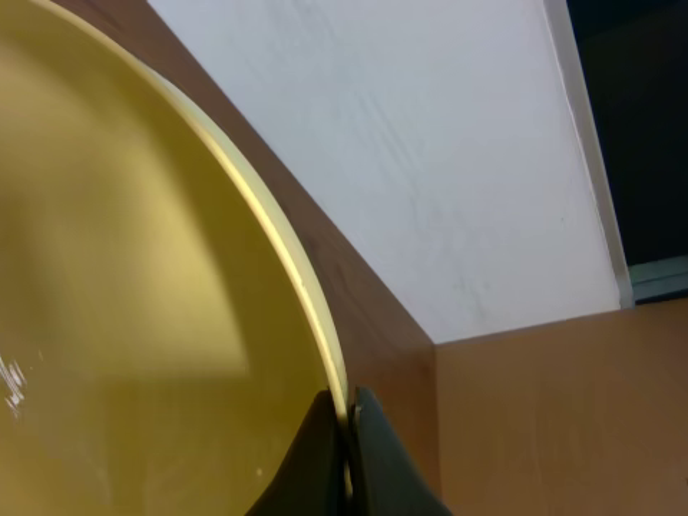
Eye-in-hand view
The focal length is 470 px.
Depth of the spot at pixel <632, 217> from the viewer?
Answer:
0.808 m.
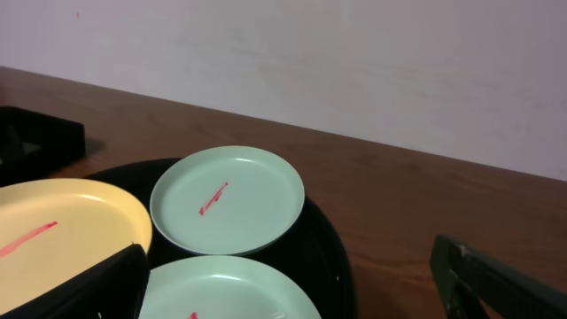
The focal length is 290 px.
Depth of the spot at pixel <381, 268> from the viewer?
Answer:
0.316 m.
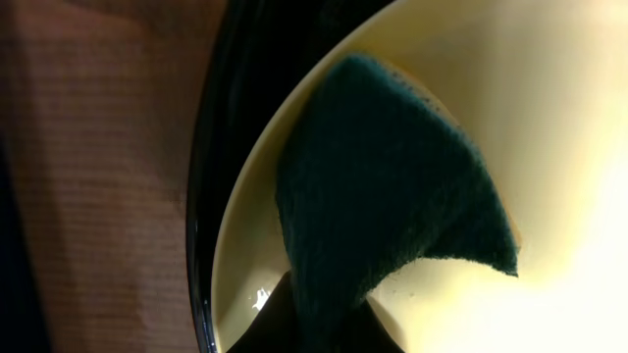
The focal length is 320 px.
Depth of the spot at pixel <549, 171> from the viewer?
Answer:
0.102 m.
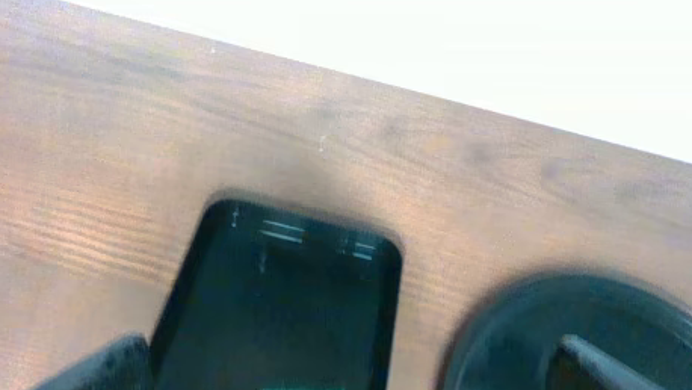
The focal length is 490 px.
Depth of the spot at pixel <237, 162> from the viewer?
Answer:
0.519 m.
